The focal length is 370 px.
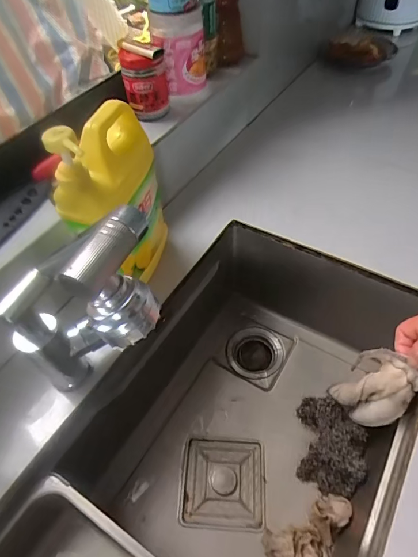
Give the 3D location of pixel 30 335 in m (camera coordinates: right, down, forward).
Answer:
(-0.185, 0.059, 0.388)

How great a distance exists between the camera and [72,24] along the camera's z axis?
88.53 inches

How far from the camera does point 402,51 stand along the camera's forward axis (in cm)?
109.7

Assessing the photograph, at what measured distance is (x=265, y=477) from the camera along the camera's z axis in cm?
57.8

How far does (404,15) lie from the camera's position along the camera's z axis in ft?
3.518

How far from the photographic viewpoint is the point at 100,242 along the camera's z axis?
0.232m

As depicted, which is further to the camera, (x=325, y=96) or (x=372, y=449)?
(x=325, y=96)

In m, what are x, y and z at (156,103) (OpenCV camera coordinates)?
(-0.081, -0.274, 0.582)

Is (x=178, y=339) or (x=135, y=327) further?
(x=178, y=339)

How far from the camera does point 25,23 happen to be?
2132 millimetres

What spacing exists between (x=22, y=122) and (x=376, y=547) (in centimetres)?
272.1

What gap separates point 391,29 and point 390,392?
1124 mm

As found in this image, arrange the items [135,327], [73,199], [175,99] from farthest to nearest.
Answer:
1. [175,99]
2. [73,199]
3. [135,327]

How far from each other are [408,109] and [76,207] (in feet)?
4.628

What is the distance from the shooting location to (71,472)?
0.574 m

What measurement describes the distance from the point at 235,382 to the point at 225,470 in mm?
144

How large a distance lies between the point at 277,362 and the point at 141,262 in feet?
1.170

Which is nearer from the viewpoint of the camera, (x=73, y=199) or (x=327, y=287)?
(x=73, y=199)

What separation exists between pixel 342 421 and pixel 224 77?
63.0cm

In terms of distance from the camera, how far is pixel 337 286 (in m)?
0.804

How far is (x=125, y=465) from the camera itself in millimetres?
608

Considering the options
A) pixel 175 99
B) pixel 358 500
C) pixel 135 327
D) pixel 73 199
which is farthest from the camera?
pixel 175 99

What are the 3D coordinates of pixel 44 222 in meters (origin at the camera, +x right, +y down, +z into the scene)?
(-0.212, -0.072, 0.481)
